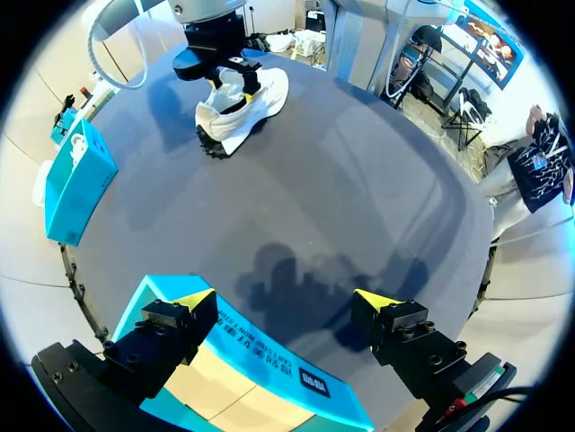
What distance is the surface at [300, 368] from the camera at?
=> 0.227 metres
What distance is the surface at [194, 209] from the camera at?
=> 0.342 metres
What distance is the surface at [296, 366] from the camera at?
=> 0.226 metres
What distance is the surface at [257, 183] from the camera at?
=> 0.354 metres
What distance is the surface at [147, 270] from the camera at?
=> 0.309 metres
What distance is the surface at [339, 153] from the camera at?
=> 0.371 metres
